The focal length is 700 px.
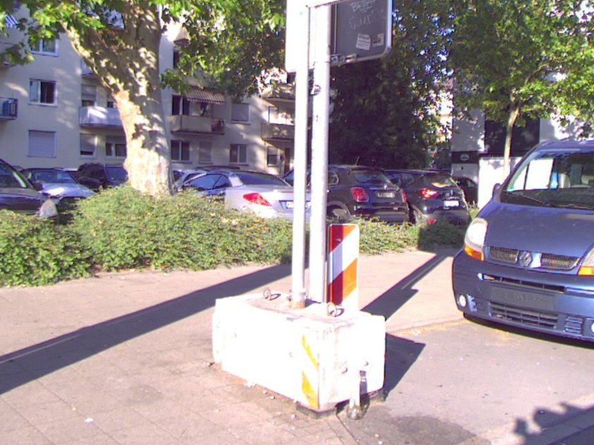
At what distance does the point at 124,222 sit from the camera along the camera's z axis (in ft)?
29.8

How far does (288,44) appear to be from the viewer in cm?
607

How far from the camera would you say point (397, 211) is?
47.4 feet

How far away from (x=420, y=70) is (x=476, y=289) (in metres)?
34.2

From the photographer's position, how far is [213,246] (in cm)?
968

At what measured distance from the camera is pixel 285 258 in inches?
402

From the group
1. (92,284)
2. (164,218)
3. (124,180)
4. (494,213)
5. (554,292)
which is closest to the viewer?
(554,292)

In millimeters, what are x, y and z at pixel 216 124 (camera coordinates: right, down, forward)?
(-5297, -6177, 45164)

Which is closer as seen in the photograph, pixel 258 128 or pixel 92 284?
pixel 92 284

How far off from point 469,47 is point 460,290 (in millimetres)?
12989

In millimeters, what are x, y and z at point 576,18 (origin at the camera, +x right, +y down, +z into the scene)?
(6832, -4812, 17209)

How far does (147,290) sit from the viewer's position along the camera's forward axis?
7529mm

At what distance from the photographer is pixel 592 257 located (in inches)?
236

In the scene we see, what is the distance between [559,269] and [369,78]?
29166 mm

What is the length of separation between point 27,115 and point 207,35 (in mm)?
29870

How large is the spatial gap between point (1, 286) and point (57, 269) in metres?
0.75

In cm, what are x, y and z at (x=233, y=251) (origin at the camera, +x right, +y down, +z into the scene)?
(-92, 39, 993)

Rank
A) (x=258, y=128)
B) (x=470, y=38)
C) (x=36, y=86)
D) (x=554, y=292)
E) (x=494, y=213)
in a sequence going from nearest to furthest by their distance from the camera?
(x=554, y=292) → (x=494, y=213) → (x=470, y=38) → (x=36, y=86) → (x=258, y=128)

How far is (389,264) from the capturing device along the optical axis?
34.6 feet

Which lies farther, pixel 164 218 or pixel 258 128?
pixel 258 128

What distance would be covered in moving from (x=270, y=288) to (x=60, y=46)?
34586mm

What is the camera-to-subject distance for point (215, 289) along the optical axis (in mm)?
7860

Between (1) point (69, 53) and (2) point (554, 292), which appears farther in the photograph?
(1) point (69, 53)
